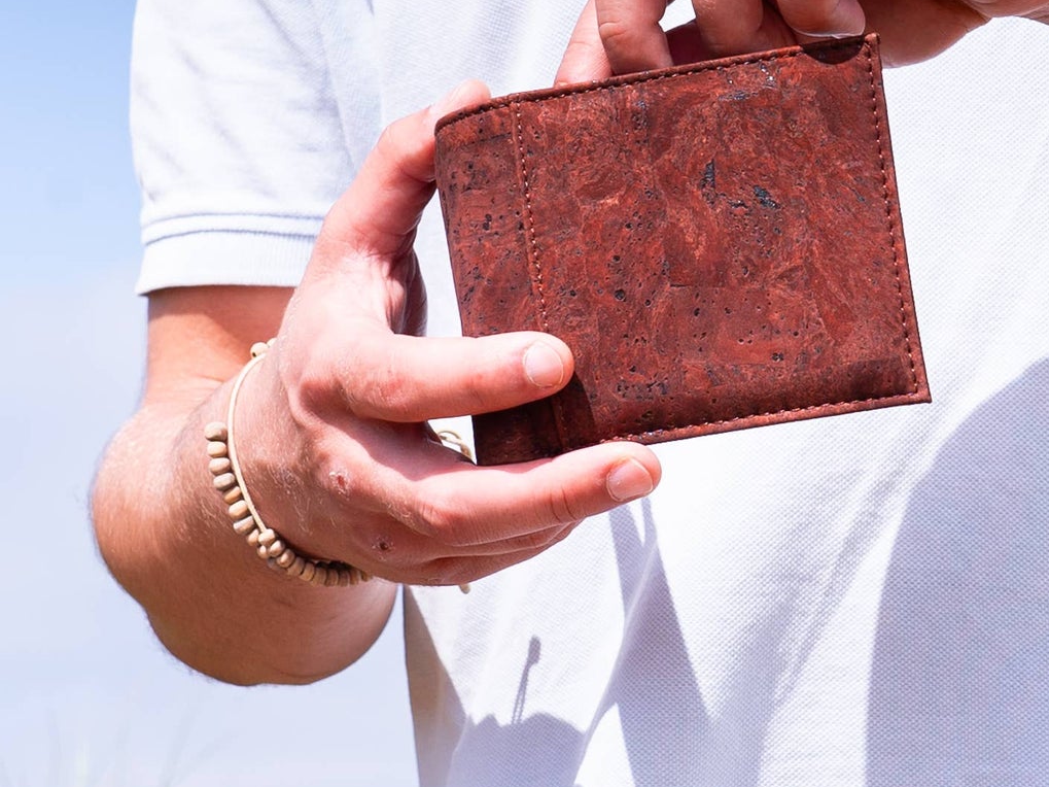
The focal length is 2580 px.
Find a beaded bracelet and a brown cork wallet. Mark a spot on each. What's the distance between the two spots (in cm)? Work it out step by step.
Beaded bracelet: at (246, 506), depth ≈ 68.9 cm
Brown cork wallet: at (688, 247), depth ≈ 60.9 cm
Difference across the image ≈ 13.8 cm
Depth difference = 68.9 - 60.9 = 8.0 cm
Distance = √(difference across the image² + depth difference²) = √(13.8² + 8.0²) = 16.0 cm
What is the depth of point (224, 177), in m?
0.834
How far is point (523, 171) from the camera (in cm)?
61.6
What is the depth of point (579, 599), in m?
0.726
